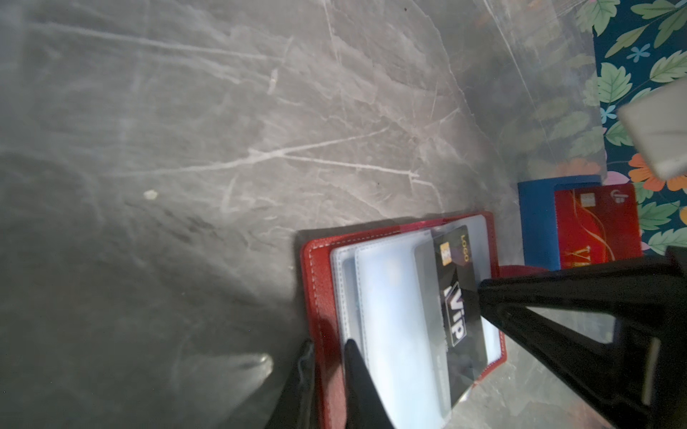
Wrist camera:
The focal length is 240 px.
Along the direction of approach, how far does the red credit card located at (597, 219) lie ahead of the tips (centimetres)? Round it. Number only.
11
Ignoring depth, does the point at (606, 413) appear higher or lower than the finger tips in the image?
lower
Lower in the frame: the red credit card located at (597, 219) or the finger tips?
the finger tips
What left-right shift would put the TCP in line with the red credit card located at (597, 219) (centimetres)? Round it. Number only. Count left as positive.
-21
